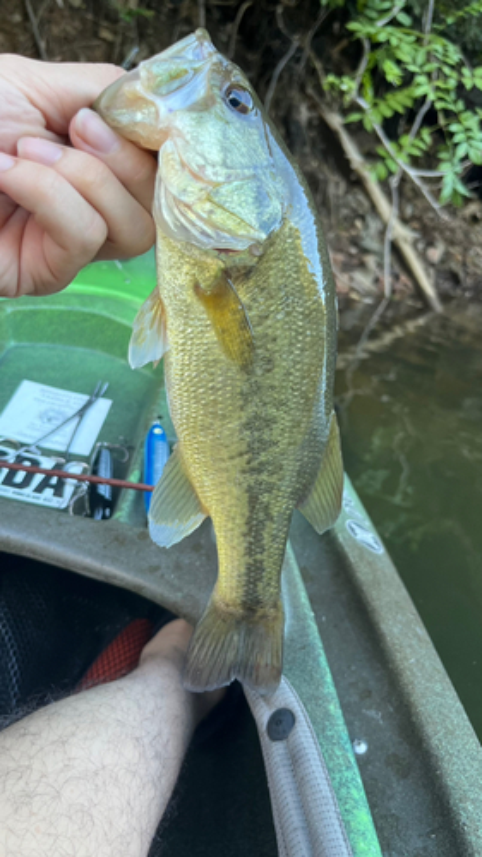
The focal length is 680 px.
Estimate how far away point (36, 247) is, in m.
0.312
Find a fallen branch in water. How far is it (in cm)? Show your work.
Location: (379, 203)
Edges: (313, 89), (441, 311)
Apparent size = √((441 − 313)² + (311 − 89)²) = 256 px
Physical size ≈ 50.0 cm
Depth = focal length × physical size ÷ apparent size = 680 × 50.0 ÷ 256 = 132.8 cm
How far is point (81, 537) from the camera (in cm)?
40.8
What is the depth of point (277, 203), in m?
0.284
